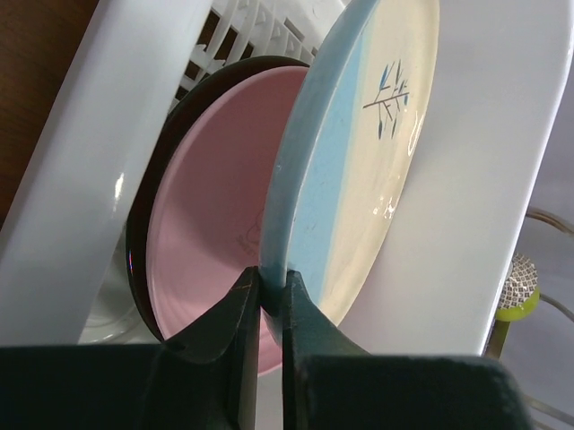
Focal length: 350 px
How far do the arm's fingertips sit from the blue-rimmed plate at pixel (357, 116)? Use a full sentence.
The separation between the fingertips and the blue-rimmed plate at pixel (357, 116) measures 3.3 inches.
